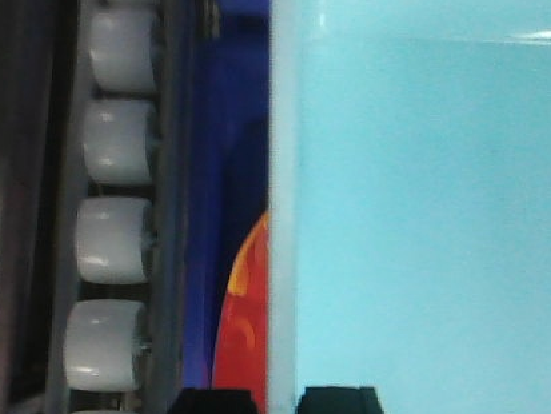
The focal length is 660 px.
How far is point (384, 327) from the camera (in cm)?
18.7
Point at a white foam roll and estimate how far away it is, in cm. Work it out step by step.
Location: (112, 226)
Edges: (114, 196), (114, 283)
Span in pixels = 283 − 196 = 87 px
Real span ≈ 3.2 cm
Distance = focal length × real span ÷ span in pixels = 660 × 3.2 ÷ 87 = 24.3 cm
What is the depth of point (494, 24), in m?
0.195
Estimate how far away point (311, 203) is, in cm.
19.2
